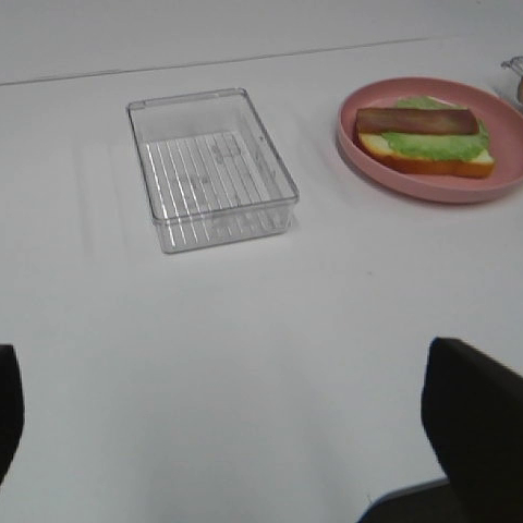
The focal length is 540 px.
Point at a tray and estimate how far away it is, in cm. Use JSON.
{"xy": [219, 184], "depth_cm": 56.2}
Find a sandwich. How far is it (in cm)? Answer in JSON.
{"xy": [423, 135], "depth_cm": 57.4}
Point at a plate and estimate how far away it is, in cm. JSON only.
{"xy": [514, 144], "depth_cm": 59.2}
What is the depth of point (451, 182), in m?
0.558
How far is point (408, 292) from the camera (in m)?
0.466
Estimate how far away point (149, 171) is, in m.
0.576
